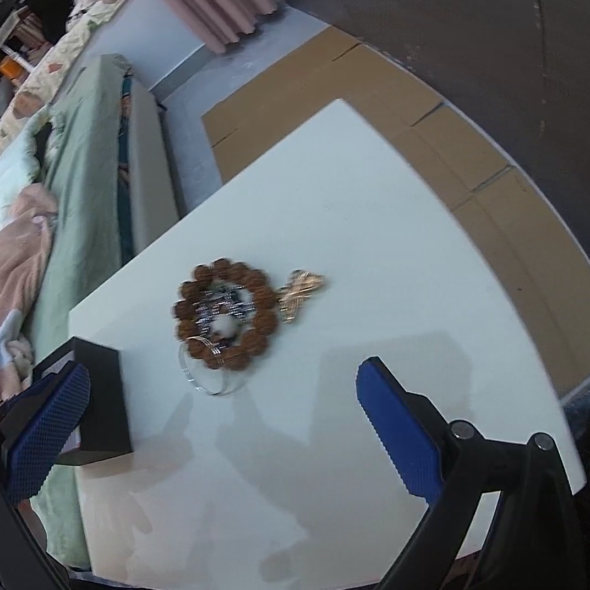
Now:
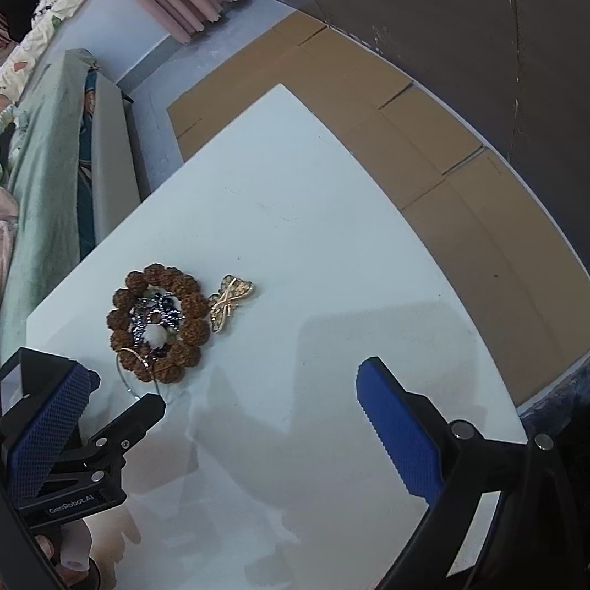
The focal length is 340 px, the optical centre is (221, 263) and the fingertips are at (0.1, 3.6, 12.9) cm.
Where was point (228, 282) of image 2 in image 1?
[297, 276]
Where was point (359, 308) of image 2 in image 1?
[420, 301]
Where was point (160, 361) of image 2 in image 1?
[231, 349]
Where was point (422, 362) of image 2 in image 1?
[480, 360]
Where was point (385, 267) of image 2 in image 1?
[442, 265]
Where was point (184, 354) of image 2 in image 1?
[255, 342]
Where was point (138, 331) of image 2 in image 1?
[205, 322]
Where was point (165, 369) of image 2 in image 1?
[235, 356]
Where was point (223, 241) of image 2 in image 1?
[291, 239]
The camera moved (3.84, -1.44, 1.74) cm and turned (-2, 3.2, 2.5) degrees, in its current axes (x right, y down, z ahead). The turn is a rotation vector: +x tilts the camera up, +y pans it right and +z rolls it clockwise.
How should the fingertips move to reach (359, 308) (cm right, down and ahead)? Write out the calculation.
In image 1: (420, 301)
Lens distortion: too large to triangulate
Depth by eye ≈ 17.4 cm
Right of the camera ≈ 7.6 cm
Down from the camera ≈ 2.5 cm
Offset = (right, down, depth) - fingertips = (7.6, 2.5, 17.4) - (0.1, 3.6, 12.9) = (7.5, -1.1, 4.5) cm
Between the fingers? no
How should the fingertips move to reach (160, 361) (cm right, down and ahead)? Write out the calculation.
In image 1: (231, 349)
Lens distortion: small
Corrected for the turn = (231, 349) rotated by (2, -3.2, -2.5) degrees = (215, 336)
Shift in x = 215 - 160 = 55 px
Pixels from centre = 215 - 221 = -6 px
Depth = (focal length × move right - pixels from centre × move ahead) / shift = (340 × 3.84 - (-6) × 1.74) / 55 = (1305.6 - (-10.44)) / 55 = 1316.04 / 55 = 23.9 cm
Right of the camera ≈ -4.4 cm
Down from the camera ≈ 7.2 cm
Offset = (right, down, depth) - fingertips = (-4.4, 7.2, 23.9) - (0.1, 3.6, 12.9) = (-4.5, 3.6, 11.0) cm
Between the fingers? no
